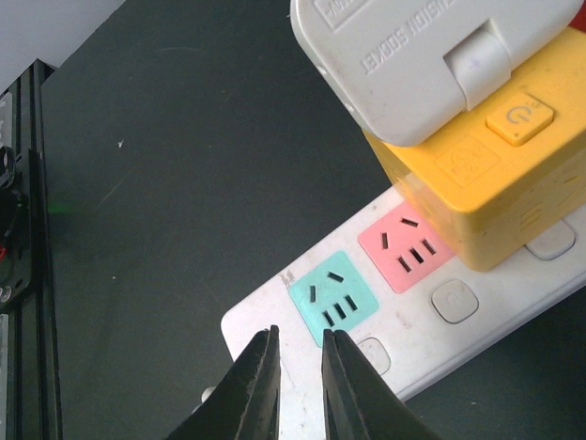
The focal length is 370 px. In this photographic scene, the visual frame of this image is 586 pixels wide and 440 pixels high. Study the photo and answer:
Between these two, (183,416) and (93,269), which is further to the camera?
(93,269)

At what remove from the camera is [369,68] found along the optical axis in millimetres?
93

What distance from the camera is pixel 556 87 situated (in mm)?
97

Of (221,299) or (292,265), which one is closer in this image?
(292,265)

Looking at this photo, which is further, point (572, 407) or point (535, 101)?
point (572, 407)

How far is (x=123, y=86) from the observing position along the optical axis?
400 mm

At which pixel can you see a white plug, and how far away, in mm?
[424, 51], 93 mm

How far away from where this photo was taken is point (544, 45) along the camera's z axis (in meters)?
0.102

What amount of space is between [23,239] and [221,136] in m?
0.236

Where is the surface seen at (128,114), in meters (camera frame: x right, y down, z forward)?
(-0.169, -0.108, 0.373)

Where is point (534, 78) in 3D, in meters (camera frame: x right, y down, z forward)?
(0.066, -0.039, 0.100)

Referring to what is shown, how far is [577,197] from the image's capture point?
12.6cm

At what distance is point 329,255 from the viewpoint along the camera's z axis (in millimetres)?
178

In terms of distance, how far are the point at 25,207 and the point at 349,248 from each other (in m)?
0.369

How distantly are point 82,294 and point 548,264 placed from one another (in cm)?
32.1

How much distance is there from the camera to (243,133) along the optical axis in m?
0.282

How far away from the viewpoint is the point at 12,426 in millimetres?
281

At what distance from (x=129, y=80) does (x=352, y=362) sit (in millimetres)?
420
